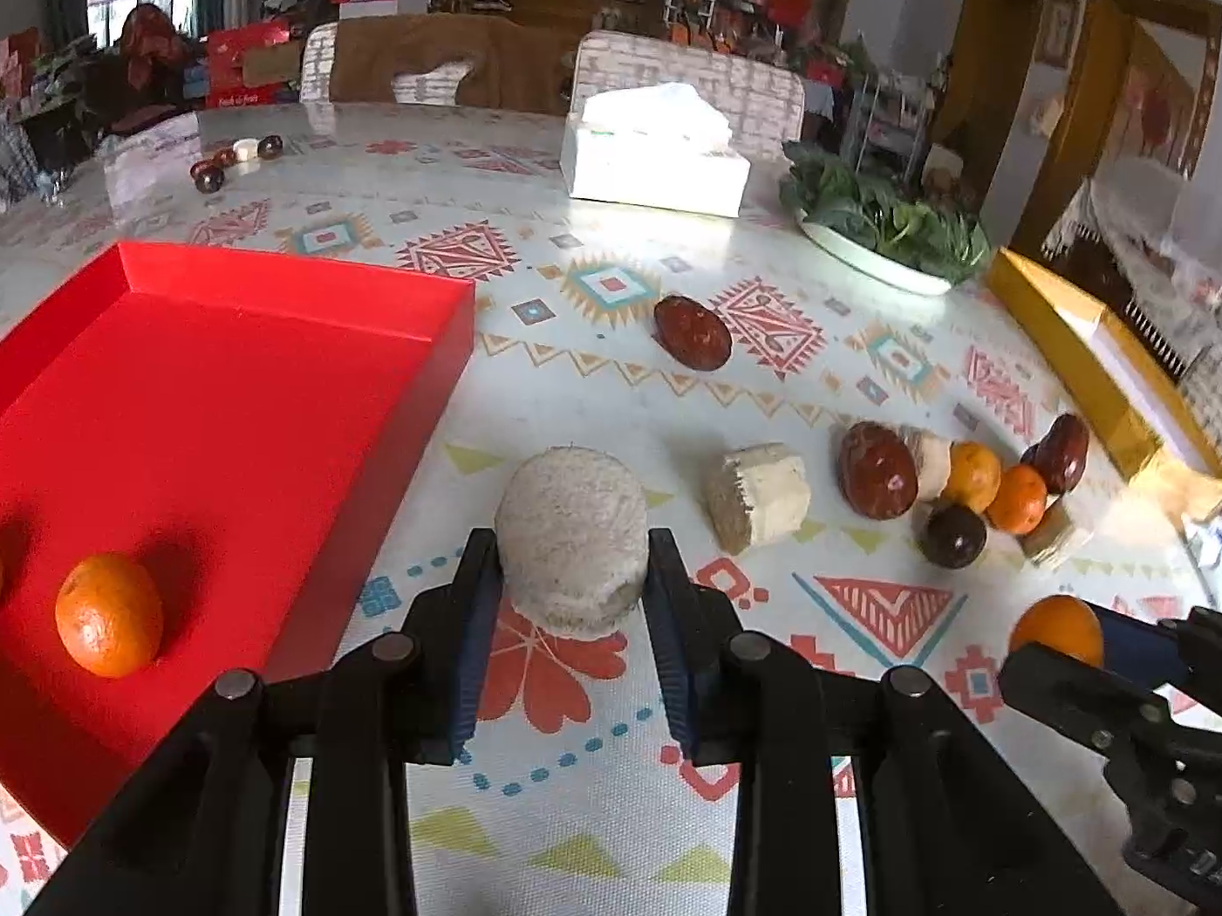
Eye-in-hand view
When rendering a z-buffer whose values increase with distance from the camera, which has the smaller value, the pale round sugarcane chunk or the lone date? the pale round sugarcane chunk
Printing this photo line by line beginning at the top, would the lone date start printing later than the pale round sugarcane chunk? no
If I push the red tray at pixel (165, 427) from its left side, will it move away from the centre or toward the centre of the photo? toward the centre
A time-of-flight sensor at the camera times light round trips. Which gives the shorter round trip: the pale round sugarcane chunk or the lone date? the pale round sugarcane chunk
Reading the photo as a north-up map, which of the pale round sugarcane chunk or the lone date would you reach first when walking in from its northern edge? the lone date
